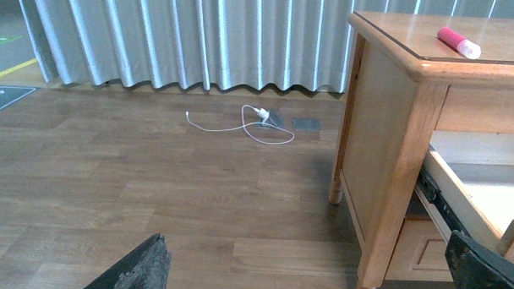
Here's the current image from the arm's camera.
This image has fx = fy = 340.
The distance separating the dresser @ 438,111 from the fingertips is 39.6 centimeters.
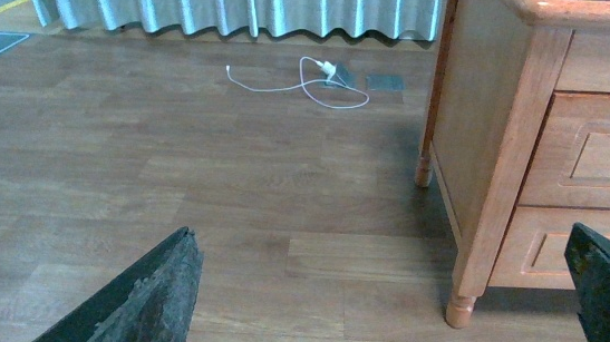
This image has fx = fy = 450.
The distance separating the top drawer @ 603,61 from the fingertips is 42.2 centimeters.
